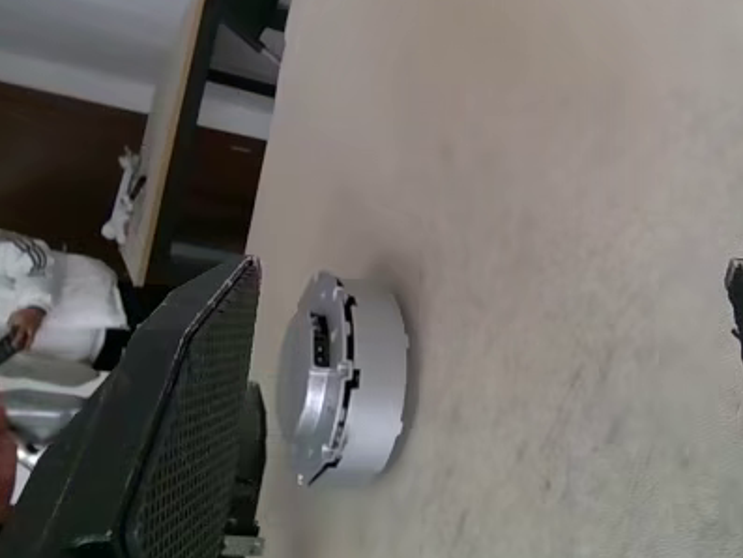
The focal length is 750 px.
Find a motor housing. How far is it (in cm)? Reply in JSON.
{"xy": [339, 373], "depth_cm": 31.9}
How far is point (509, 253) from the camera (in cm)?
26.8
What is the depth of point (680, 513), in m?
0.18
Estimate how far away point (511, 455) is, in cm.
24.2
